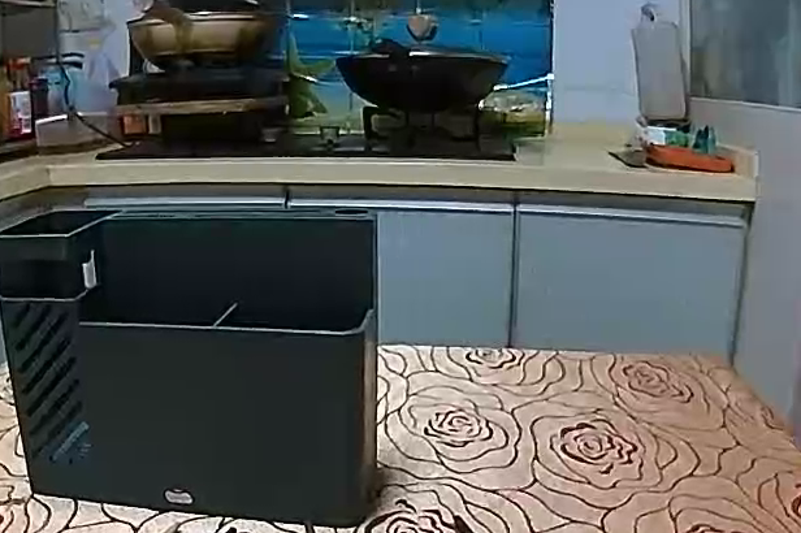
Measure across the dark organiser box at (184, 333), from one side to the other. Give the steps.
True span ≈ 16.6 cm
Edge pixels: (183, 508), (185, 213)
Span in pixels = √((185 - 183)² + (508 - 213)²) = 295 px
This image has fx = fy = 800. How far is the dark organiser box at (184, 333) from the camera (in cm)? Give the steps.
Distance = focal length × true span / span in pixels = 800 × 16.6 / 295 = 45.0 cm
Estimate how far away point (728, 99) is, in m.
1.233
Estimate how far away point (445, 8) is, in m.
1.596
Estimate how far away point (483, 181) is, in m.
1.180
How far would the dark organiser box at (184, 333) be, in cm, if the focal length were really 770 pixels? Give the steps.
Distance = focal length × true span / span in pixels = 770 × 16.6 / 295 = 43.3 cm
